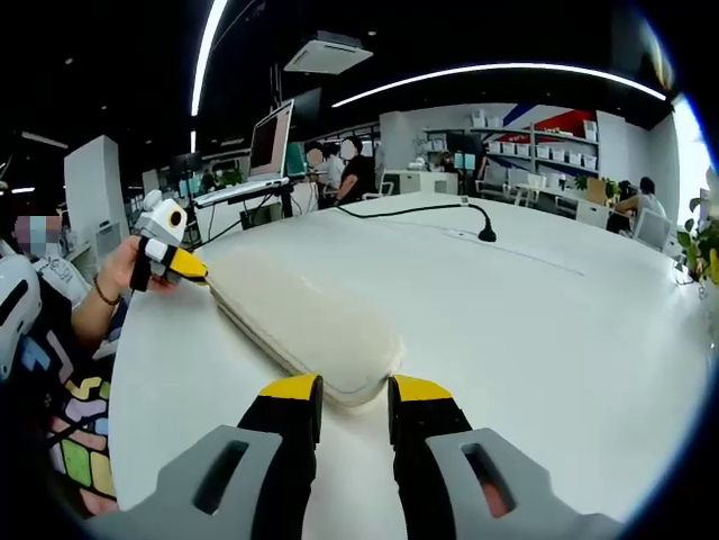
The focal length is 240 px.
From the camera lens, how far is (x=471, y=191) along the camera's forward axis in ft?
12.059

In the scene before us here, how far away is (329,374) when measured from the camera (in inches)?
4.86

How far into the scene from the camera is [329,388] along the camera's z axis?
0.118m

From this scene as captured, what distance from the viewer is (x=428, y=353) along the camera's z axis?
0.567 ft

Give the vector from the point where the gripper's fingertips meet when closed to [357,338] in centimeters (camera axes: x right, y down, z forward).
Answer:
(-1.1, -1.5, 0.8)

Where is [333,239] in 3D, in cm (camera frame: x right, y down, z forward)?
(-4.6, -5.8, 46.0)

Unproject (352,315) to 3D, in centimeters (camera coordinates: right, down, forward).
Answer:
(-0.3, 3.0, 14.8)

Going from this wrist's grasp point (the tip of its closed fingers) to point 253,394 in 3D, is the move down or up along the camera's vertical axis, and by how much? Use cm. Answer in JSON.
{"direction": "down", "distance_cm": 3.5}

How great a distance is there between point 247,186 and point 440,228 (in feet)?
1.624

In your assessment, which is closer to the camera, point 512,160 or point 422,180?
point 422,180

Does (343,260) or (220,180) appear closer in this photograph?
(343,260)

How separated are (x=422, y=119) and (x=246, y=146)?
435.8 centimetres

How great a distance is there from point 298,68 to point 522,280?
3.580 m

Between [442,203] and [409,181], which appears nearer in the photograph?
[442,203]

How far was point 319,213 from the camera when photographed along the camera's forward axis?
28.27 inches

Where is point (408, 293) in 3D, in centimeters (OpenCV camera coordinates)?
(5.8, 2.7, 26.0)

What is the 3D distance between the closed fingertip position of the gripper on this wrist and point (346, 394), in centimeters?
2.5

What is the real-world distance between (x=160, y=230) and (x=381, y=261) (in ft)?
1.095

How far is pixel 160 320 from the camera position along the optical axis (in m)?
0.223

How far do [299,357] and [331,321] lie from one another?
0.103ft

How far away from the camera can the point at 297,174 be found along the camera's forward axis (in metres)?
1.768

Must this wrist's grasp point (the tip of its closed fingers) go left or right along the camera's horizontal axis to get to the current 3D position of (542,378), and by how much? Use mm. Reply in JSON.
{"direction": "right", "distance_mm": 130}

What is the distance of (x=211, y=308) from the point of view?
248mm

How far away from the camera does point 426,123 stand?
4.632 m

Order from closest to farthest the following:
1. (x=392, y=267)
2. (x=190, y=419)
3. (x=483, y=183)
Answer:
(x=190, y=419)
(x=392, y=267)
(x=483, y=183)

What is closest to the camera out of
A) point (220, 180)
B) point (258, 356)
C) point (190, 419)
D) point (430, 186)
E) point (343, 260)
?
point (190, 419)

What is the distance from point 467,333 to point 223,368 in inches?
8.39
